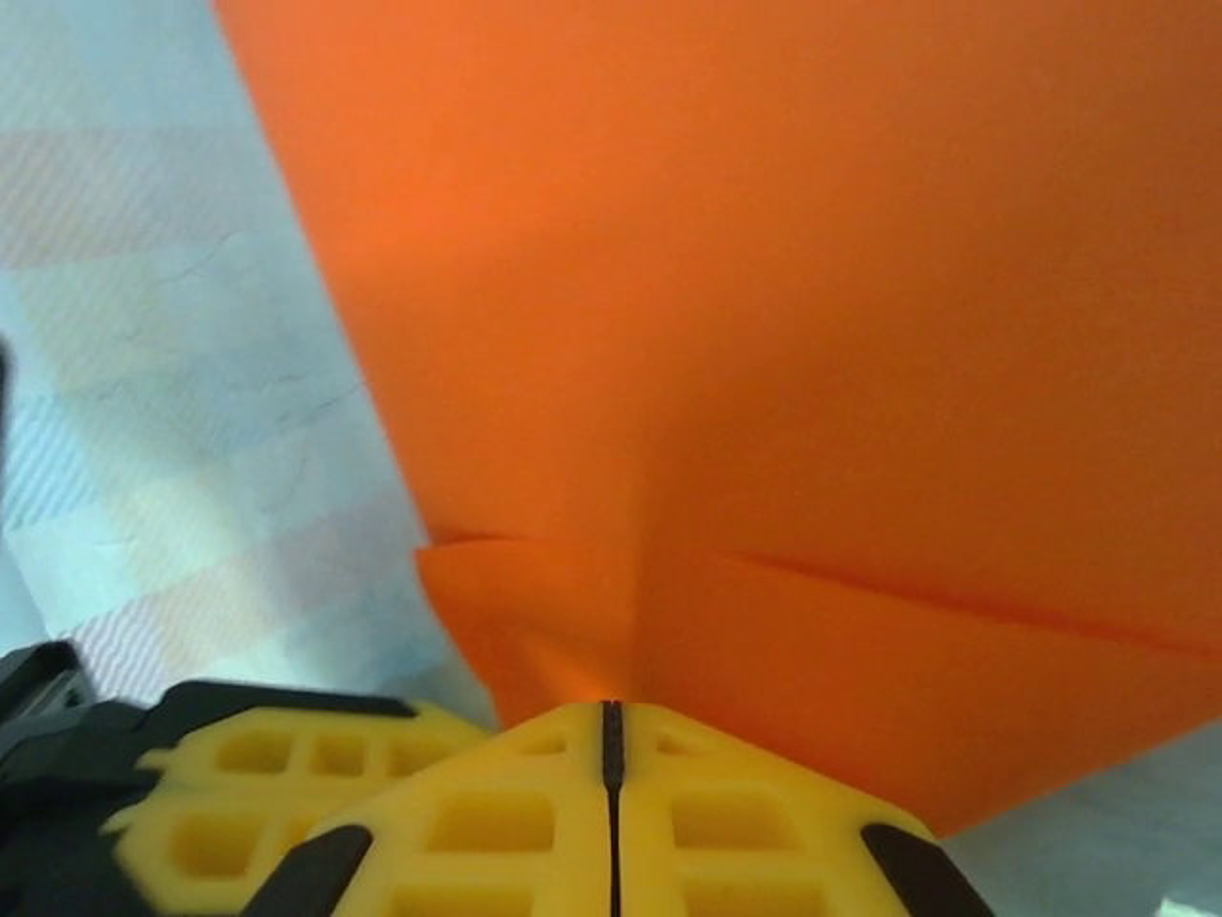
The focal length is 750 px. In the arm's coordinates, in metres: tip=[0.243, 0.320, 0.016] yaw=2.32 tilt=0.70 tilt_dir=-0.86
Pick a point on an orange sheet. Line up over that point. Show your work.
Orange sheet: at (787, 329)
Where the gripper would land: (646, 714)
Gap right in the image ≈ 0.016 m
Gap up in the image ≈ 0.054 m
Image right, in the arm's axes = (cos(yaw), sin(yaw)) = (cos(2.32), sin(2.32)) = (-0.681, 0.732)
Image up, in the arm's axes = (-sin(yaw), cos(yaw)) = (-0.732, -0.681)
Move = gap right × image right + gap up × image up = 0.016 × (-0.681, 0.732) + 0.054 × (-0.732, -0.681) = (-0.050, -0.025) m
New position = tip + move = (0.243, 0.320) + (-0.050, -0.025) = (0.193, 0.295) m
Length of the move = √((-0.050)² + (-0.025)²) = 0.056 m
Lined up already (within 0.02 m)? 0.056 ≥ 0.02, so no
